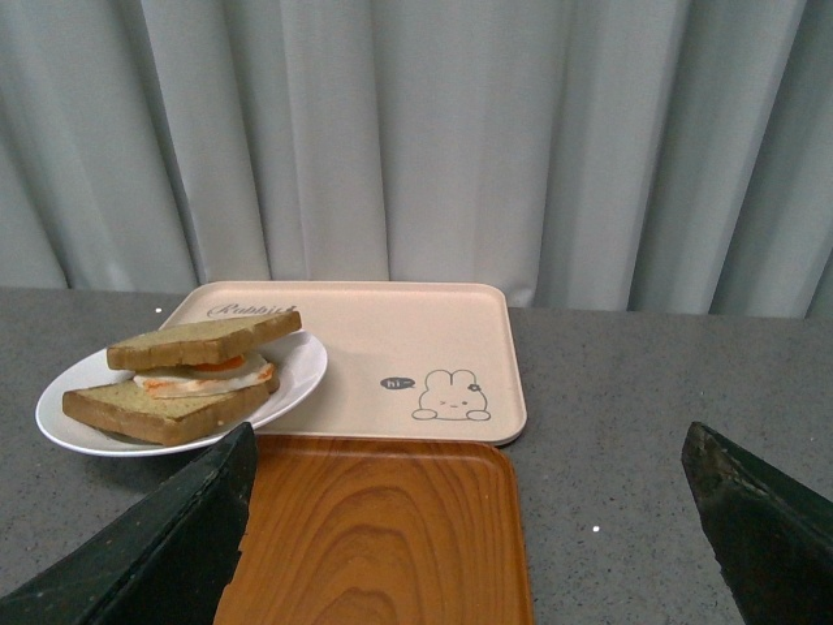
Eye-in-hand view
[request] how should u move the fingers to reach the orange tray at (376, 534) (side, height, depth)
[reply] The arm brings its fingertips to the orange tray at (376, 534) by translating the gripper 3.6 centimeters left, 23.2 centimeters down and 15.4 centimeters forward.
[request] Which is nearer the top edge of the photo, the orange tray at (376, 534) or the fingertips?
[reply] The fingertips are nearer the top of the photo than the orange tray at (376, 534).
